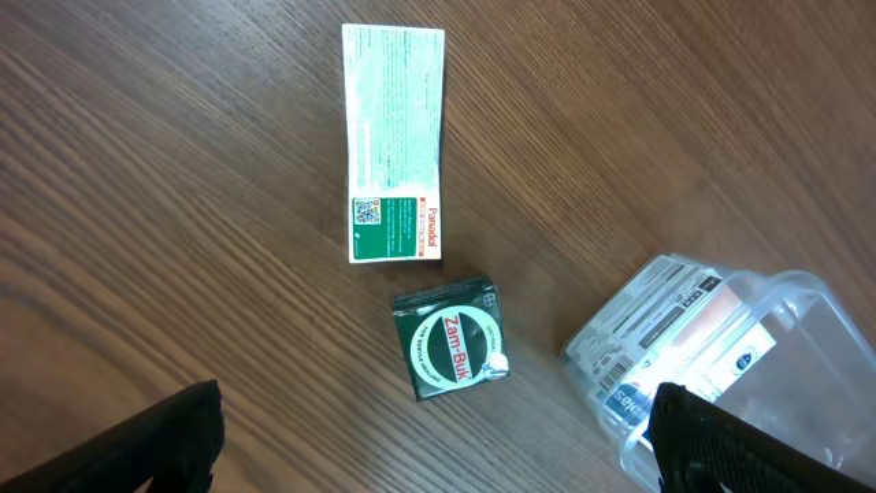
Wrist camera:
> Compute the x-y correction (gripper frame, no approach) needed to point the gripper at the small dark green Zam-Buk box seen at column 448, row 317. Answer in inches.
right 0.2 in and down 3.0 in
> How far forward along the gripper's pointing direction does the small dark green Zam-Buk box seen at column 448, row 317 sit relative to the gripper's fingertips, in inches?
5.6 in
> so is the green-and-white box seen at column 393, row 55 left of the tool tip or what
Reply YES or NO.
YES
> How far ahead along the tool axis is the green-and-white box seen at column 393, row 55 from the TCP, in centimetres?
16.8 cm
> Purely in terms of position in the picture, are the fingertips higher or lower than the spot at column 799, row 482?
higher
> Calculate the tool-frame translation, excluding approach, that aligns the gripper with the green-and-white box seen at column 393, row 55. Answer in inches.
left 0.9 in and up 2.4 in
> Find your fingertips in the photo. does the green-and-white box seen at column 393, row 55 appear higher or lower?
higher
